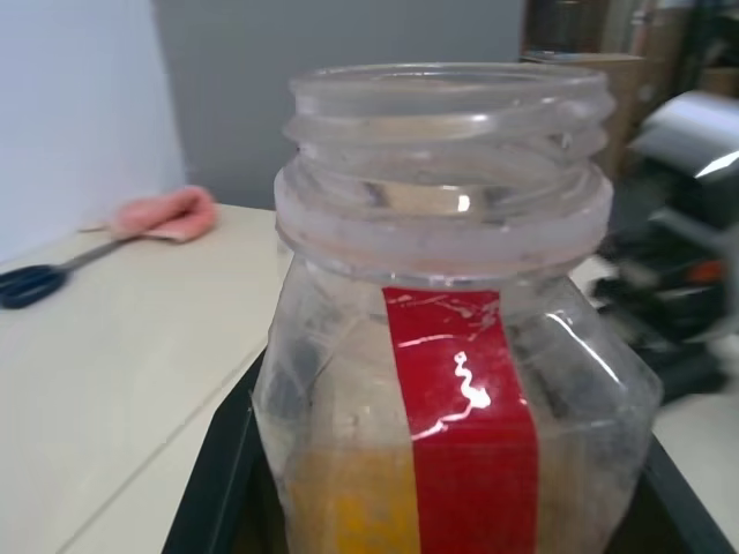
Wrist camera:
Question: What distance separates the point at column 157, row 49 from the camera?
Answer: 69.3 cm

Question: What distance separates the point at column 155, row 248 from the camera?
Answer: 55.9 cm

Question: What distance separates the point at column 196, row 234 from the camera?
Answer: 58.3 cm

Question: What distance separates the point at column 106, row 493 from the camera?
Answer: 25.6 cm

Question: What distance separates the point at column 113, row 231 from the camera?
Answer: 56.6 cm

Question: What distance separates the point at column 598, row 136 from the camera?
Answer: 6.8 cm

